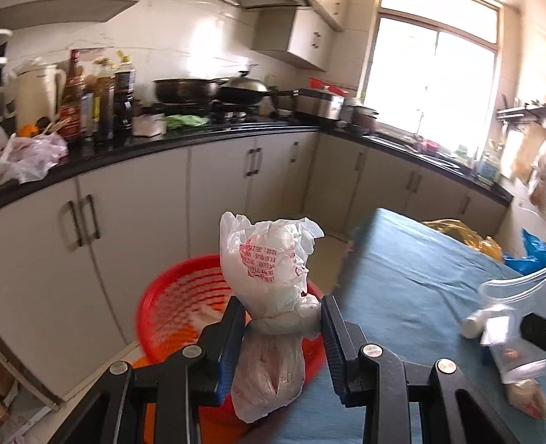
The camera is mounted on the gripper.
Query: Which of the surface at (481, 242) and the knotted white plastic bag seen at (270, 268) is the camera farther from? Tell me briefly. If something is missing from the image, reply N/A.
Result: The surface at (481, 242) is deeper.
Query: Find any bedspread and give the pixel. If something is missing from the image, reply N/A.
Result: N/A
